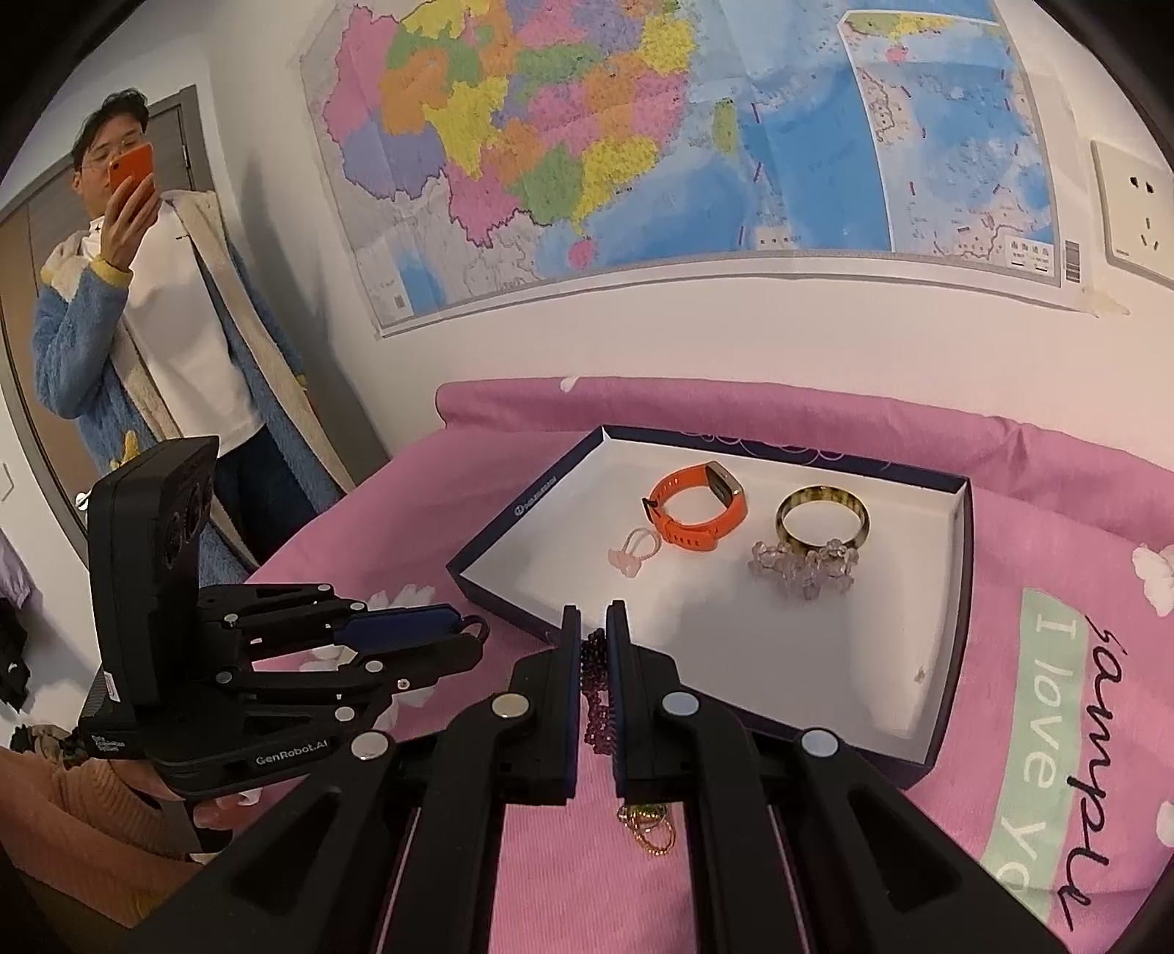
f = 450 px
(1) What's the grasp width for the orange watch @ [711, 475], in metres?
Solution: 0.062 m
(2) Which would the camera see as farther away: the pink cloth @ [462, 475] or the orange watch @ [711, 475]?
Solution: the pink cloth
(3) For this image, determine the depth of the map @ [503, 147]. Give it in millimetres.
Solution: 339 mm
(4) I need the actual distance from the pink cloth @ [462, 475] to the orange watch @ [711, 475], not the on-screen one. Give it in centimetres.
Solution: 26.7 cm
